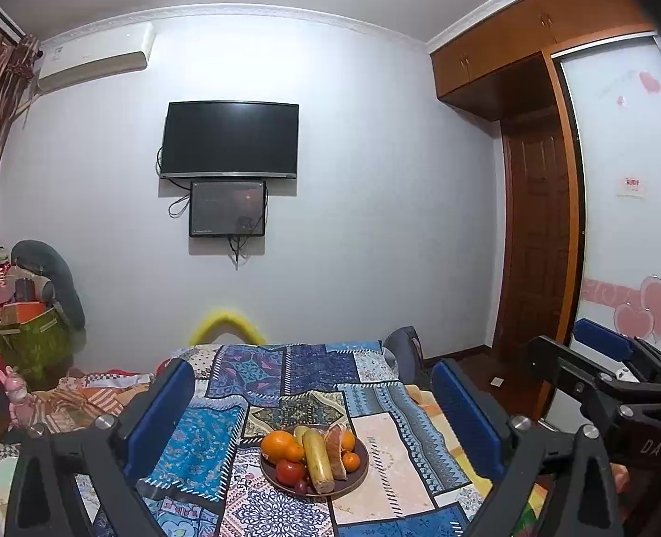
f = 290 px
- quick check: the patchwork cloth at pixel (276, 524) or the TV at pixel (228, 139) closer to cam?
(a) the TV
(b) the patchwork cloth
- b
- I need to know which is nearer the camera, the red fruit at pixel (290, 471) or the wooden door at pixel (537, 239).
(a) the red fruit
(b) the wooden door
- a
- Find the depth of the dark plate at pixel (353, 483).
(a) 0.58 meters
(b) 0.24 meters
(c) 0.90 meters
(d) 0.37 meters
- d
